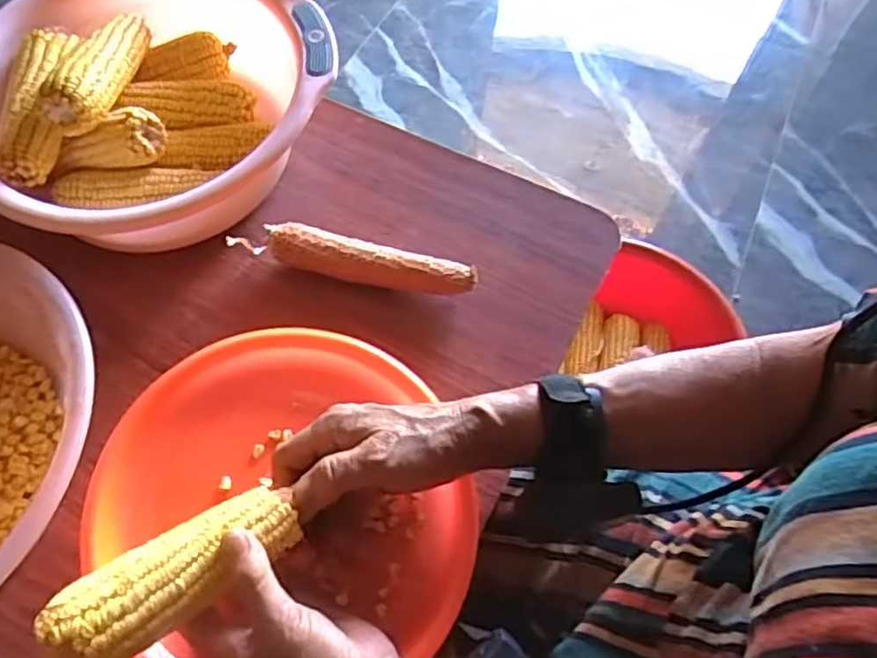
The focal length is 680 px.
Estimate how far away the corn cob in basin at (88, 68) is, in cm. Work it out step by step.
Edges: (143, 19), (53, 124)
Physical size ~ 11.0 cm
Size in pixels = sqrt((143 - 53)**2 + (124 - 19)**2) = 138 px
Distance from the camera = focal length * physical size / size in pixels = 680 * 11.0 / 138 = 54.2 cm
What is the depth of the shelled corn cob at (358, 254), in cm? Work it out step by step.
Edges: (265, 238), (471, 289)
Physical size ~ 16.6 cm
Size in pixels = sqrt((471 - 265)**2 + (289 - 238)**2) = 212 px
Distance from the camera = focal length * physical size / size in pixels = 680 * 16.6 / 212 = 53.2 cm
